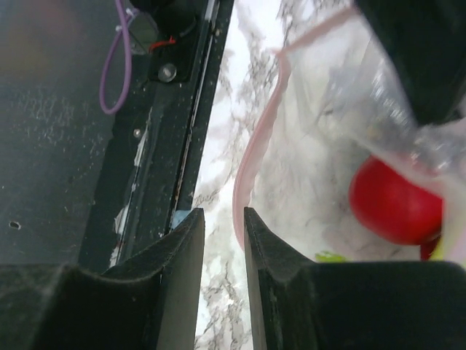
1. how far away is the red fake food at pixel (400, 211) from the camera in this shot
Approximately 21.3 cm.
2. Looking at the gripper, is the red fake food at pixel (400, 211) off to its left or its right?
Right.
